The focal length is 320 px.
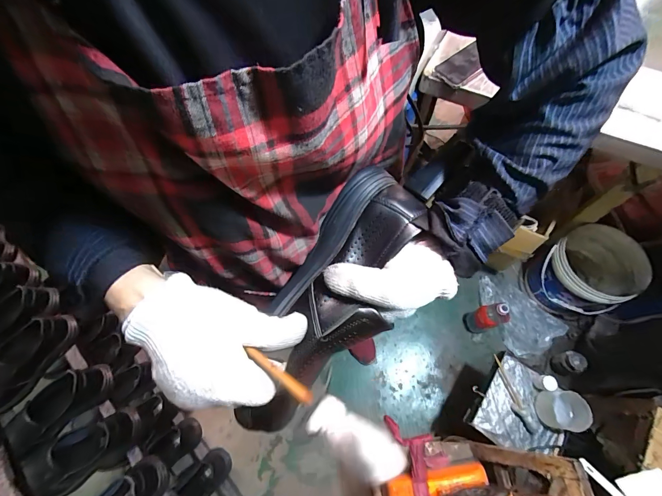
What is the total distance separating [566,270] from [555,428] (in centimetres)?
48.9

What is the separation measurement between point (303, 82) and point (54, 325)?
3.235 ft

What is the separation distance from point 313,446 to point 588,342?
3.335ft

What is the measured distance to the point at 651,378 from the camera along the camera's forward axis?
0.936 metres

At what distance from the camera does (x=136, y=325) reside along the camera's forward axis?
224 millimetres

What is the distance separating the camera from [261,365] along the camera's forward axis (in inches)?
9.47

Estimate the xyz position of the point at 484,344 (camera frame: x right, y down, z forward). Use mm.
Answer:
(567, 356, 1184)

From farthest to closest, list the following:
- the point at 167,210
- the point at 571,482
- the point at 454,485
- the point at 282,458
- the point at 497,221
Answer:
the point at 282,458, the point at 454,485, the point at 571,482, the point at 497,221, the point at 167,210

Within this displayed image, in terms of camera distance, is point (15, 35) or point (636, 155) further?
point (636, 155)

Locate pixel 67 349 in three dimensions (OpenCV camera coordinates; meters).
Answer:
(-0.699, 0.271, 0.852)

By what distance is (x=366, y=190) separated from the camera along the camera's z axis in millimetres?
302

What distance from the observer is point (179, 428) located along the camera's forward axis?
3.273 ft

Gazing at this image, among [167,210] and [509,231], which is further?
[509,231]

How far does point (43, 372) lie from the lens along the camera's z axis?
2.716 feet

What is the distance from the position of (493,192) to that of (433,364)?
1.049 metres

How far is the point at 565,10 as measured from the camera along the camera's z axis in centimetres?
20.4

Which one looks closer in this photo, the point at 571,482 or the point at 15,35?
the point at 15,35

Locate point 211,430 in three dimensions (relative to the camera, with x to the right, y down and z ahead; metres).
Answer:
(-0.434, 0.666, 1.170)

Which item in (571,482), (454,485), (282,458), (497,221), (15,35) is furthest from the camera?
(282,458)

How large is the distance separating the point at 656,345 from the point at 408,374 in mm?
747

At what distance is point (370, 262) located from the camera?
0.968ft

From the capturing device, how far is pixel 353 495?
110.6 centimetres

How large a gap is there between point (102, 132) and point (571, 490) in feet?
2.788
